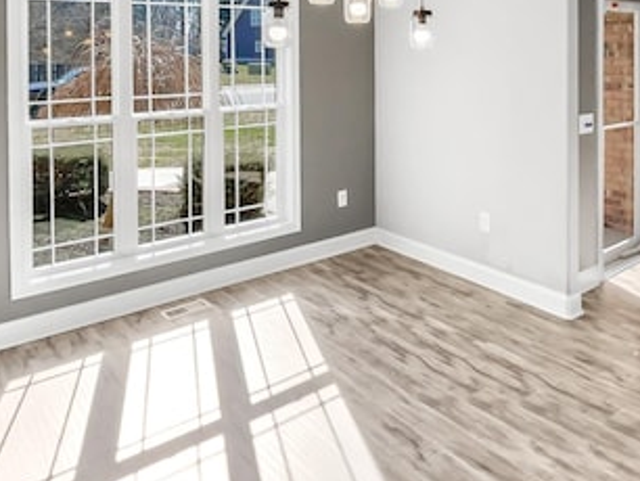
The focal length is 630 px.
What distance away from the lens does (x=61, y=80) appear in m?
3.81

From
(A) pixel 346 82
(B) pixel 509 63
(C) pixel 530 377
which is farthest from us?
(A) pixel 346 82

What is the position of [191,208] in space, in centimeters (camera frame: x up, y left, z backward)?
(25, 89, -453)

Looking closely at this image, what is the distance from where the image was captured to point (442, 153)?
15.5 feet

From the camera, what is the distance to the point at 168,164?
4.36 meters

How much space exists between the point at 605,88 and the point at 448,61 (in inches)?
54.9

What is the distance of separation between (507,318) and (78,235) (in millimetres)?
2728

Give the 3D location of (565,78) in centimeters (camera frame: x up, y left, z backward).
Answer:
(100, -152, -374)

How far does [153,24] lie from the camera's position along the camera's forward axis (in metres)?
4.08

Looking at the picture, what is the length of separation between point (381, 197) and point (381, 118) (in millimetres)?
674

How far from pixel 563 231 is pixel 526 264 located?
40cm

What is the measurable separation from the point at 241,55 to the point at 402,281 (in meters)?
2.02

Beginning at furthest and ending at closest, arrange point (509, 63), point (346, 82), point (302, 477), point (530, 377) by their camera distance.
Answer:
point (346, 82)
point (509, 63)
point (530, 377)
point (302, 477)

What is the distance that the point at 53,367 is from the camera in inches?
141

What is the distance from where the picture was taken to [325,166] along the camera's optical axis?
5.03 meters

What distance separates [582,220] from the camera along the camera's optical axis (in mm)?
4185

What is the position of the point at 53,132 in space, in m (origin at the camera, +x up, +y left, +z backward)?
(0.66, 1.59, -3.85)

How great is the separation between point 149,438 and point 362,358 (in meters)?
1.17

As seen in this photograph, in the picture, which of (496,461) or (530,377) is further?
(530,377)

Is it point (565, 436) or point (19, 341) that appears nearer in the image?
point (565, 436)

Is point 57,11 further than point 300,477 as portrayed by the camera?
Yes

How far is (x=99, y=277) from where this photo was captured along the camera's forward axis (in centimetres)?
409

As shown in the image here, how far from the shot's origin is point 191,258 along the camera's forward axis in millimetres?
4469
